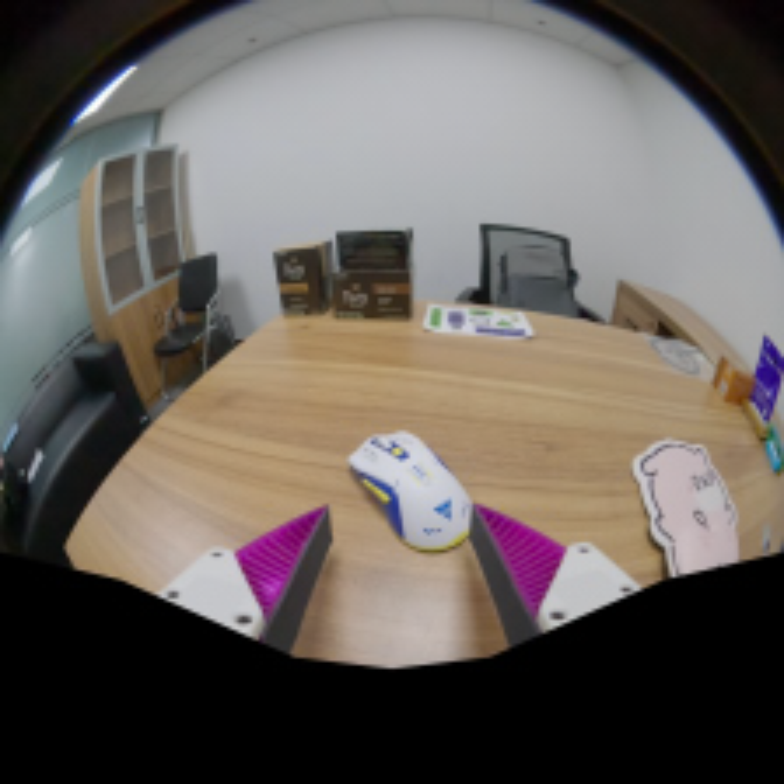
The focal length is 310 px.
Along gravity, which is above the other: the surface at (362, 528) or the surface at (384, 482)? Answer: the surface at (384, 482)
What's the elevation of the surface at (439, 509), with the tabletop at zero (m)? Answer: 0.025 m
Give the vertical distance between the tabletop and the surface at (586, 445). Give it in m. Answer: 0.000 m
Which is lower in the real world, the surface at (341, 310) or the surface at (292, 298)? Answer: the surface at (341, 310)
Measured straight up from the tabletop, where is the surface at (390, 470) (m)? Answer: 0.034 m
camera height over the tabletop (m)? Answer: 0.214 m
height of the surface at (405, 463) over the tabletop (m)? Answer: 0.036 m
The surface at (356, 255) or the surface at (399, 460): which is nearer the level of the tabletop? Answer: the surface at (399, 460)
